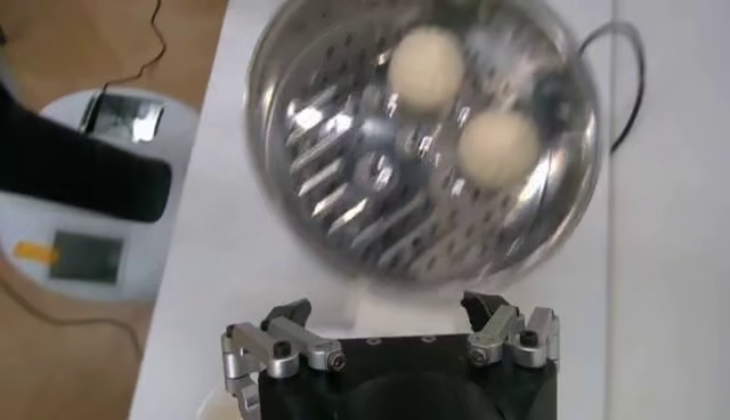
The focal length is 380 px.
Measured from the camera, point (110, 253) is 0.920 m away.
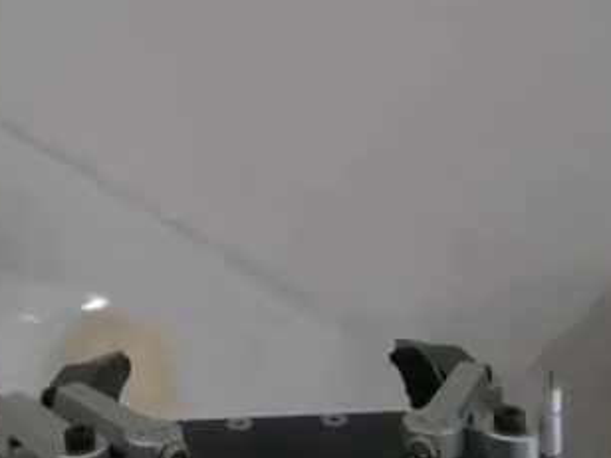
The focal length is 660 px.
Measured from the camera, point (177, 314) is 0.562 m away.
